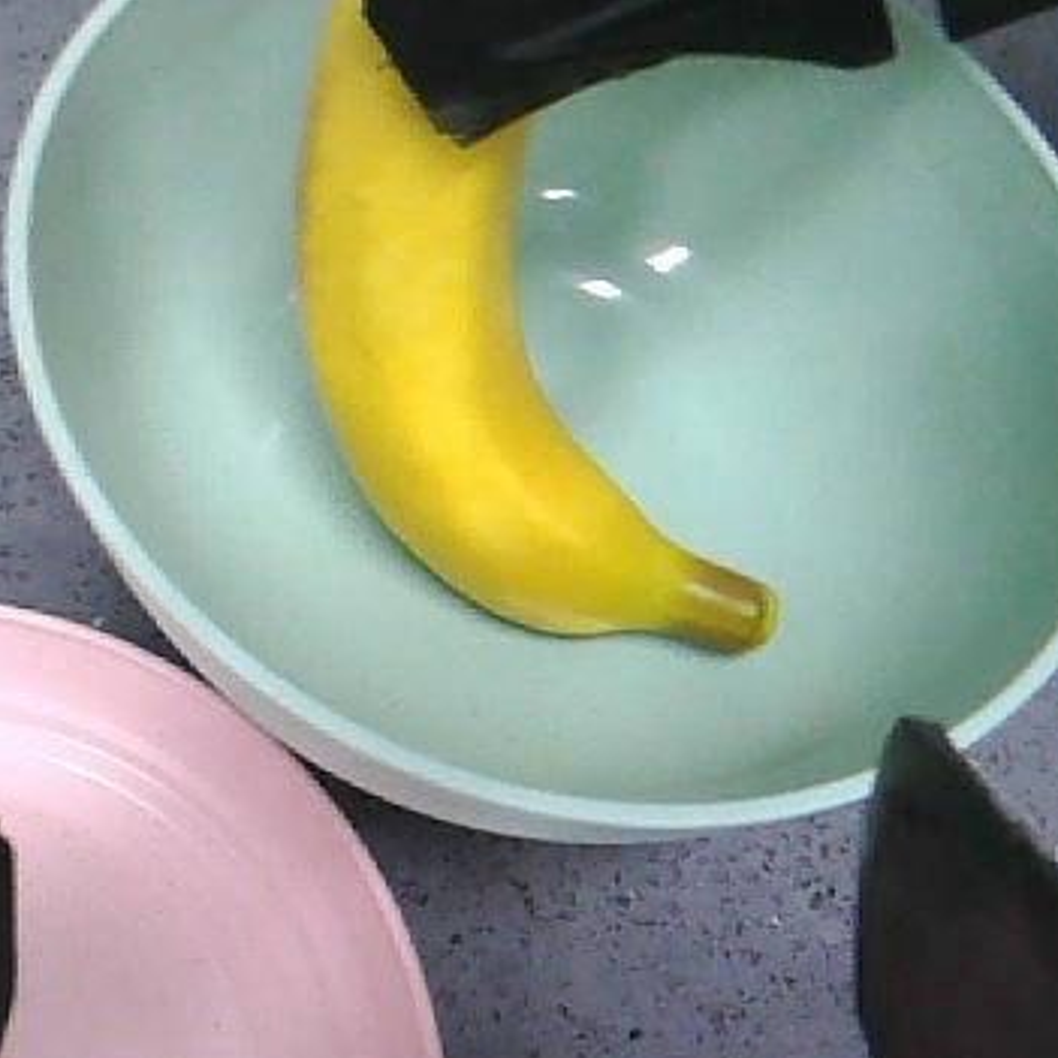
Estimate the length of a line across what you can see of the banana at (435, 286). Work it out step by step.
Physical size ≈ 12.1 cm
Endpoints: (320, 65), (613, 629)
Size in the image = √((613 − 320)² + (629 − 65)²) = 636 px
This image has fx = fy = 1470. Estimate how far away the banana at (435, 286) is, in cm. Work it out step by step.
Distance = focal length × physical size / size in the image = 1470 × 12.1 / 636 = 28.0 cm
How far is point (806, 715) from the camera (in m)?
0.278
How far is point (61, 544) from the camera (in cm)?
31.4
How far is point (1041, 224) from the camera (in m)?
0.286
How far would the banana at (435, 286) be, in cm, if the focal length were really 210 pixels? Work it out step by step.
Distance = focal length × physical size / size in the image = 210 × 12.1 / 636 = 4.0 cm
